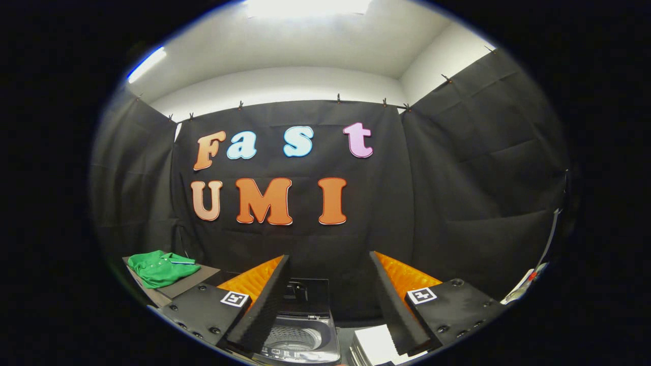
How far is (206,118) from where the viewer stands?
1.130m

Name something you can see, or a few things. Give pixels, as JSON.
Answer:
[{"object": "glowing ceiling panel", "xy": [305, 8]}, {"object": "strip light", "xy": [146, 64]}]

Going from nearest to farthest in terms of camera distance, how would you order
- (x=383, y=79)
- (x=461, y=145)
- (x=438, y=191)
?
(x=461, y=145) → (x=438, y=191) → (x=383, y=79)

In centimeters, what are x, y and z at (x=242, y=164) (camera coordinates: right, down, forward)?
(-61.0, -20.2, 105.0)

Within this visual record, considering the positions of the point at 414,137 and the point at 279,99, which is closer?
the point at 414,137

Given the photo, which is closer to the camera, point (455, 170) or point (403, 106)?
point (455, 170)

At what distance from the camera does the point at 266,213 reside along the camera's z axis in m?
1.001

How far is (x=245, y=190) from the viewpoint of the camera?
1.009 m

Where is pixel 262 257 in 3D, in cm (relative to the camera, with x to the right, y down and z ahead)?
(-44.6, 52.0, 96.3)

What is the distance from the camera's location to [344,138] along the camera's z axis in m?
1.131

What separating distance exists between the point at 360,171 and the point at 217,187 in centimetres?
102.4

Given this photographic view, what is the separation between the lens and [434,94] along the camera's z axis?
81.9 centimetres

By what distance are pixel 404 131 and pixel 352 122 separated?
44.2 cm

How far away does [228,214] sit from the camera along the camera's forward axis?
989mm

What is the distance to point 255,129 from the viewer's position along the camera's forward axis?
1.119m

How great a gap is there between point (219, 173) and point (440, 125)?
1.588 m

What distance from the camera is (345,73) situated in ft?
5.911

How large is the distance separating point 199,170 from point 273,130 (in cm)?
71.1
